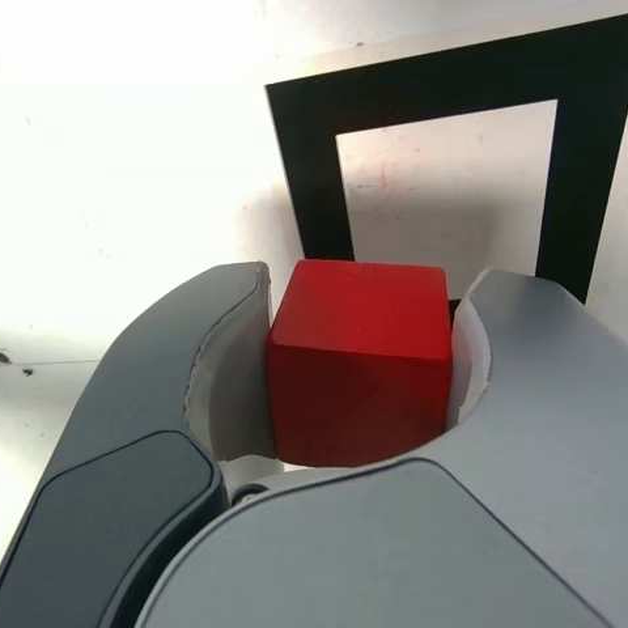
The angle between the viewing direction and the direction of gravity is 43 deg.
